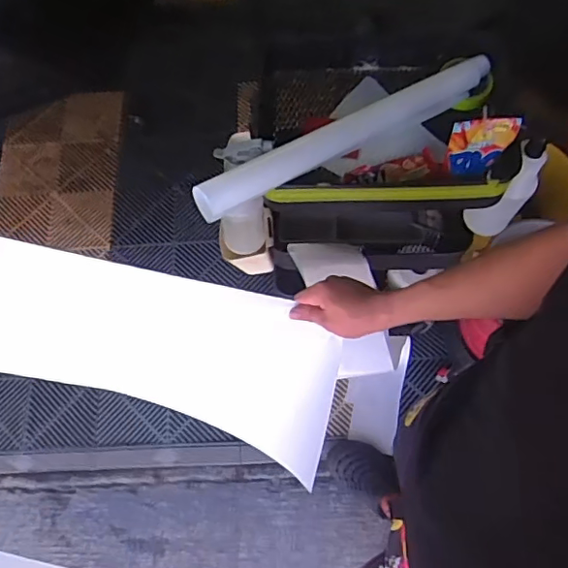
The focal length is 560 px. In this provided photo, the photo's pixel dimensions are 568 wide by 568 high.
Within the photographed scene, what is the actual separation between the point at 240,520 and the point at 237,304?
34.49 inches

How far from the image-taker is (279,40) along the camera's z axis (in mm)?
1910

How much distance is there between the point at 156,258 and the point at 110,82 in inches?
25.55

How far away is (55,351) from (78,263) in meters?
0.193

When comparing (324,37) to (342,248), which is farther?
(324,37)

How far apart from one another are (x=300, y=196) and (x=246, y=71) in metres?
1.174

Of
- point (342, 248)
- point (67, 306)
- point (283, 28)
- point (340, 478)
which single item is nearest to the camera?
point (67, 306)

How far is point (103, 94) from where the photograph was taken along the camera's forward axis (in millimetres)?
1862

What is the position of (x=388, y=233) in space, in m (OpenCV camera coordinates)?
(0.220, -0.107, 1.172)

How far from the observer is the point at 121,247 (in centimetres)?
169.6

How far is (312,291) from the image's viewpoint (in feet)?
2.366

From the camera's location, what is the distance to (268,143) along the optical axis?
878 mm

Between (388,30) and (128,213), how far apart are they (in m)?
1.102

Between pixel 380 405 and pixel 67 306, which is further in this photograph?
pixel 380 405

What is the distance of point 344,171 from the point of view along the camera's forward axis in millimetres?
984

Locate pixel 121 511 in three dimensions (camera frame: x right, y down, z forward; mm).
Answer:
(-422, 590, 1442)

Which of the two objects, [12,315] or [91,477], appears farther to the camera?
[91,477]

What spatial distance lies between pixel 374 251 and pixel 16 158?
52.66 inches

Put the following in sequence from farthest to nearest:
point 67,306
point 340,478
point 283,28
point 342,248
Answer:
point 283,28, point 340,478, point 342,248, point 67,306

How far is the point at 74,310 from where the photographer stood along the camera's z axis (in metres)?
0.838

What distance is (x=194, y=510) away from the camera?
1.427m

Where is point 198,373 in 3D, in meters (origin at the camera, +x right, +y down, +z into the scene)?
(-0.132, 0.138, 0.852)

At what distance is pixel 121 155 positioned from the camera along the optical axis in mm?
1814
